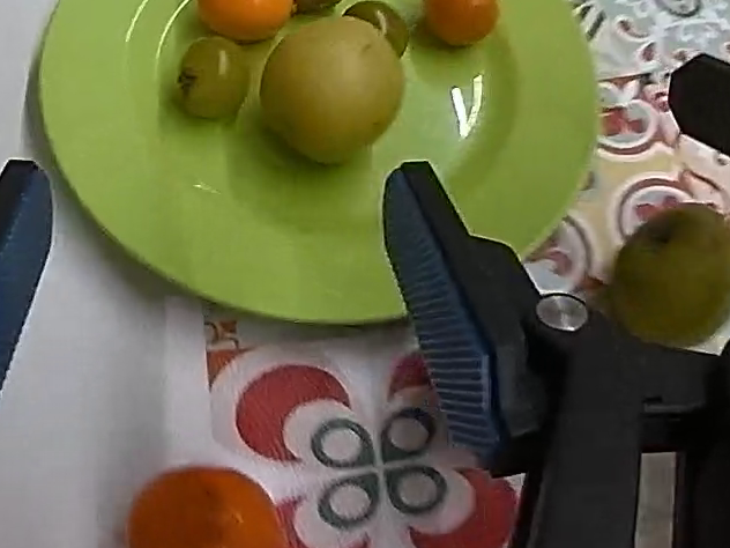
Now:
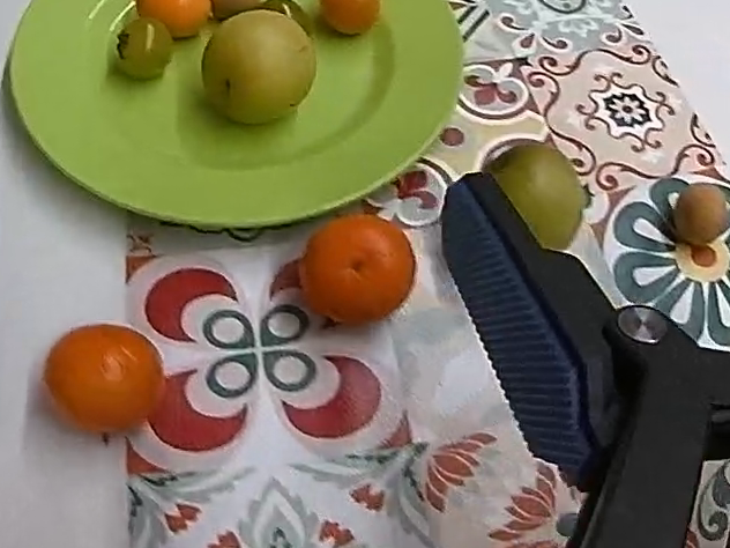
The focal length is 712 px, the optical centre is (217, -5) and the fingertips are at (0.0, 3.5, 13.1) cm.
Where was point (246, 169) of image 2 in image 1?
[351, 230]
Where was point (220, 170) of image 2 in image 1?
[317, 232]
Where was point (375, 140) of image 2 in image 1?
[512, 190]
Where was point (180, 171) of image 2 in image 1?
[267, 236]
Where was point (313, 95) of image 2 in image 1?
[406, 122]
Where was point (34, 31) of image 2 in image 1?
[68, 30]
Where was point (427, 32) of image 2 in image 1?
[553, 46]
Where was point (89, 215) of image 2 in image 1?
[153, 297]
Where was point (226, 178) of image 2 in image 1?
[332, 249]
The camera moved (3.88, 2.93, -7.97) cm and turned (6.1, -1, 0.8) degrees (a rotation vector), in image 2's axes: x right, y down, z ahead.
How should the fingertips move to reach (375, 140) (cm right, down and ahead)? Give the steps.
Match in image 1: (512, 190)
Lens distortion: too large to triangulate
Depth by eye ≈ 29.5 cm
Right of the camera ≈ 6.8 cm
Down from the camera ≈ 6.2 cm
From the fingertips = (right, down, depth) − fingertips = (6.8, 6.2, 29.5) − (0.0, 3.5, 13.1) = (6.8, 2.7, 16.4) cm
If I closed now, would that point be between the fingertips? no
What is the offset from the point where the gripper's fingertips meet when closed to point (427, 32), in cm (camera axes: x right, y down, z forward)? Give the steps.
Match in image 1: (553, 46)
Lens distortion: too large to triangulate
Depth by eye ≈ 34.4 cm
Right of the camera ≈ 10.5 cm
Down from the camera ≈ 1.9 cm
From the fingertips = (right, down, depth) − fingertips = (10.5, 1.9, 34.4) − (0.0, 3.5, 13.1) = (10.5, -1.6, 21.3) cm
If I closed now, would that point be between the fingertips? no
